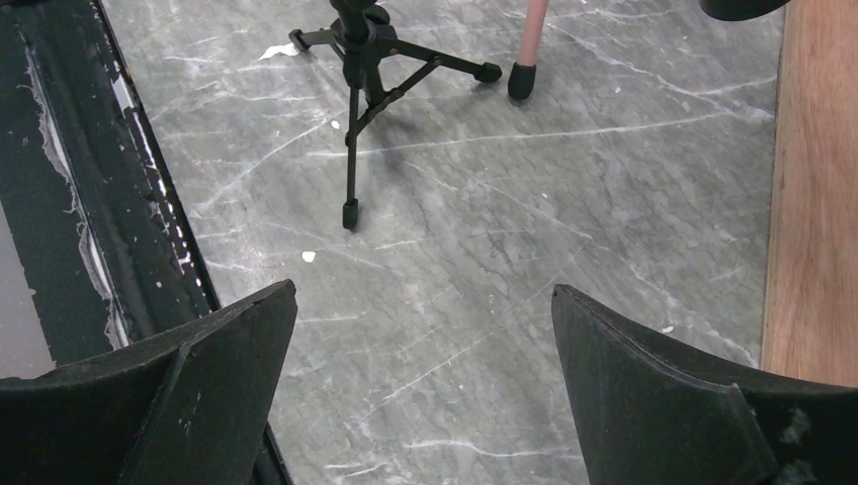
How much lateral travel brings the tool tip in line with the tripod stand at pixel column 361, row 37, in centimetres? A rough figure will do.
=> Left: 4 cm.
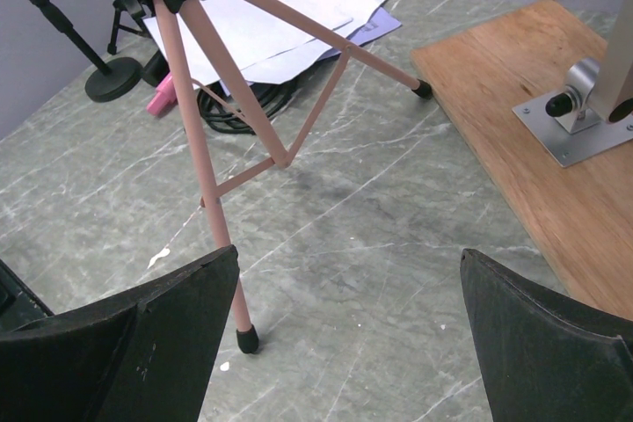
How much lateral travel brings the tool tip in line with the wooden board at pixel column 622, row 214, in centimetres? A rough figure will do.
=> Right: 25 cm.
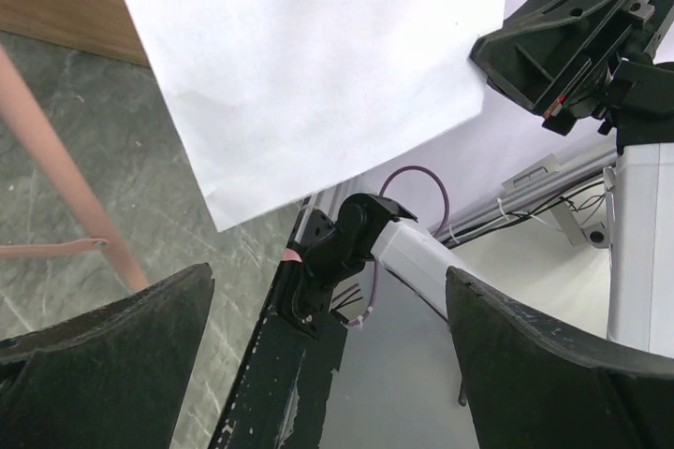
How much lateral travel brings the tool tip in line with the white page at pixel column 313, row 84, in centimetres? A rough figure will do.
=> Left: 1 cm.
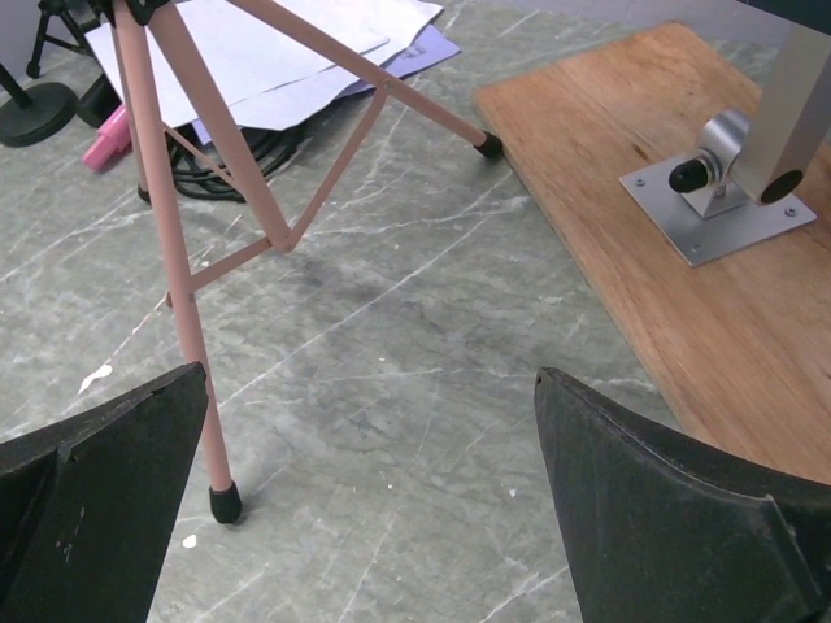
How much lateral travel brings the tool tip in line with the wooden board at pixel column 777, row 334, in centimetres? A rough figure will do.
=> Right: 26 cm.
